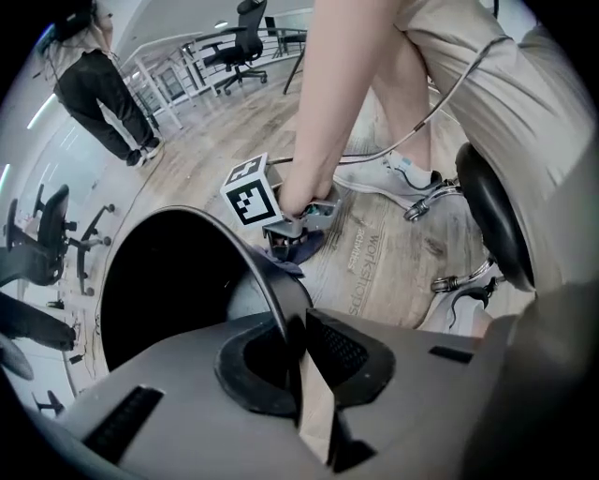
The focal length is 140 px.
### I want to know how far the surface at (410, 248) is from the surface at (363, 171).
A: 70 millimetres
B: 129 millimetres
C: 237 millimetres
C

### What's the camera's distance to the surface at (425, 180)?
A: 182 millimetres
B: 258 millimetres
B

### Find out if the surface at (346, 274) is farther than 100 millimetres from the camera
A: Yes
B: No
A

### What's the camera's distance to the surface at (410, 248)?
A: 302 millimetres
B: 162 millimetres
A

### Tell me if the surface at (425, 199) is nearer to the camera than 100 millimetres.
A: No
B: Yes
A

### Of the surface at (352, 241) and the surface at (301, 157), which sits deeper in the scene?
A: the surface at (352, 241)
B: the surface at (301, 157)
A

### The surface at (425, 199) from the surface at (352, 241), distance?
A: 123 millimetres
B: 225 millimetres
B

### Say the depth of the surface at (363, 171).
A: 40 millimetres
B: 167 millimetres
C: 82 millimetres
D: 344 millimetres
D

